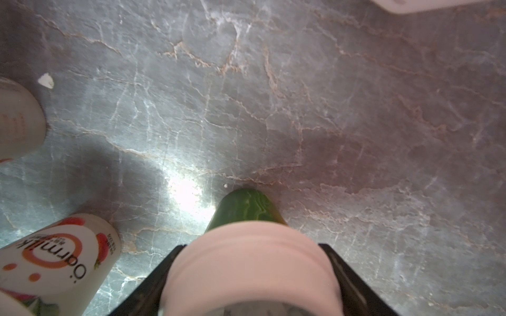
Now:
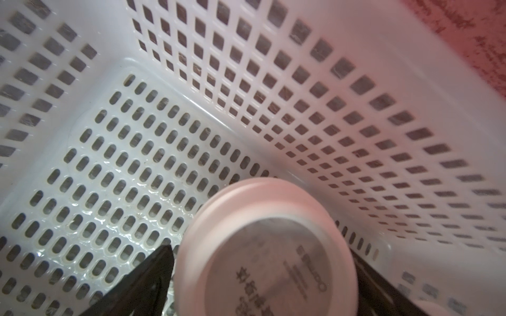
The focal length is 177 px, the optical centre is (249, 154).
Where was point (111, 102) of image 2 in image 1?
out of view
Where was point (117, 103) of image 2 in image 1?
out of view
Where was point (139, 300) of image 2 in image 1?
on the gripper
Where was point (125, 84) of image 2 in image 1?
out of view
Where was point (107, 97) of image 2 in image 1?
out of view
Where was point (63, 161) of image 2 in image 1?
out of view
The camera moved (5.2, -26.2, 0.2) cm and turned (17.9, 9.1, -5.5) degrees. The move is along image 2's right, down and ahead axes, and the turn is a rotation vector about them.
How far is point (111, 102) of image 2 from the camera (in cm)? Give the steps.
Match in image 1: out of view, so can't triangulate
Estimated depth ≈ 12.6 cm
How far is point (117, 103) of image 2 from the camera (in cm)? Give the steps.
Match in image 1: out of view, so can't triangulate
Estimated depth ≈ 12.7 cm
